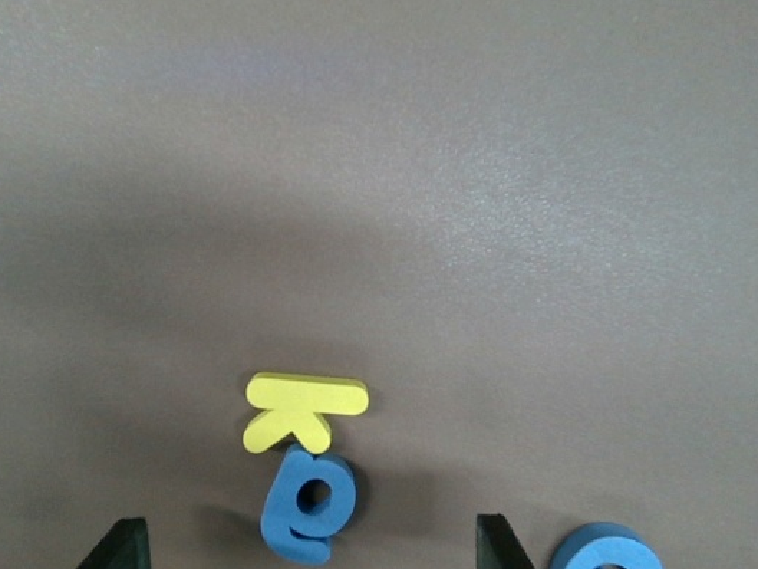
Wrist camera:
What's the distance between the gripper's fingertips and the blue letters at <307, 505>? Estimated at 6 mm.
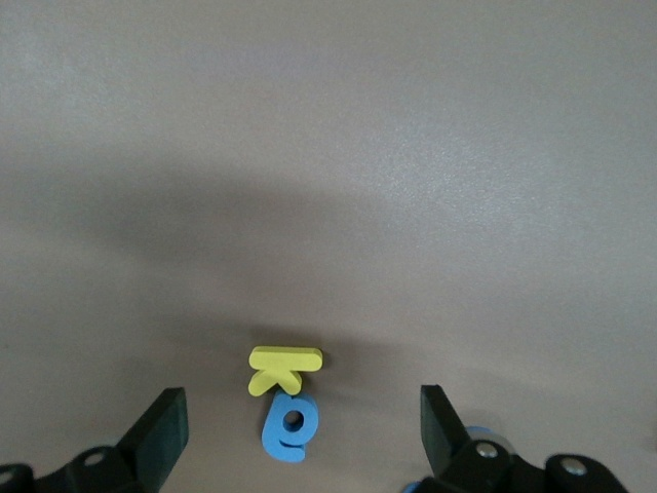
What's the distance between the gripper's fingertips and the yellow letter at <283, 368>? Estimated at 22 mm.
